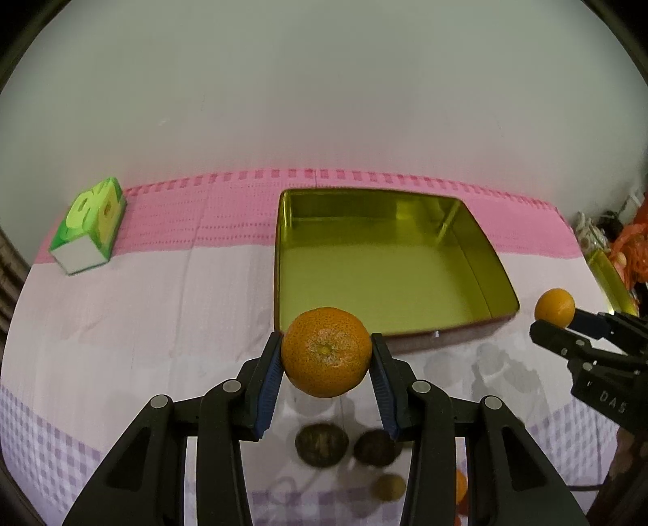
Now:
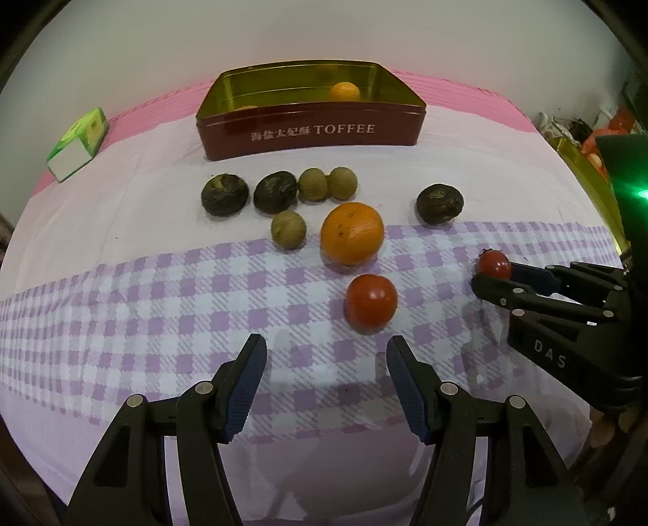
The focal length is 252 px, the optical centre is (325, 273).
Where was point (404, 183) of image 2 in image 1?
hidden
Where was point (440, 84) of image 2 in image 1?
[503, 203]
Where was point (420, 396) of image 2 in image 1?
on the gripper
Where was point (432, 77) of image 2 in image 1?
[494, 190]
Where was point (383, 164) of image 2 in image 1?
[466, 378]
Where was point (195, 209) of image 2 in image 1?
[280, 440]
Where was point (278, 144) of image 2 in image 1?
hidden
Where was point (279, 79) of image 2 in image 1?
[351, 208]
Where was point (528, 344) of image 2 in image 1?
on the gripper
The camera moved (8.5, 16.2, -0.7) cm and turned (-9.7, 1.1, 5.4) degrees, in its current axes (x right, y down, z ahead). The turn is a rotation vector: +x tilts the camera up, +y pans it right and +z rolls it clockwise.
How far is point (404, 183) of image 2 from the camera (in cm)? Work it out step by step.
In image 1: hidden, so can't triangulate
Estimated depth ~ 21.5 cm
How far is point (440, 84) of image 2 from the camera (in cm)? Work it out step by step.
In image 1: (503, 203)
Lens distortion: too large to triangulate
Estimated depth ~ 37.3 cm
